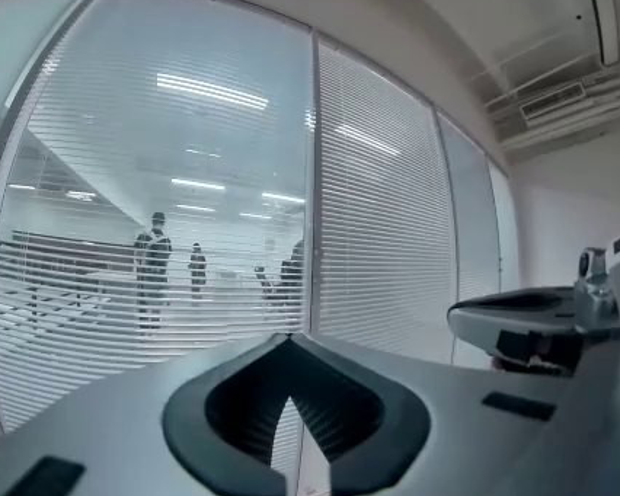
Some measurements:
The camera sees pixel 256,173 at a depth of 0.62 m.
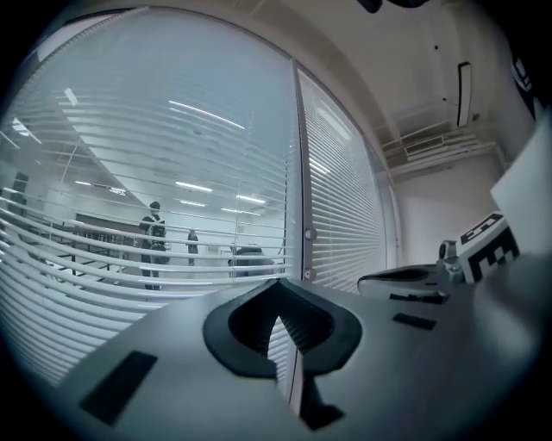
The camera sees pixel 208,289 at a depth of 0.24 m.
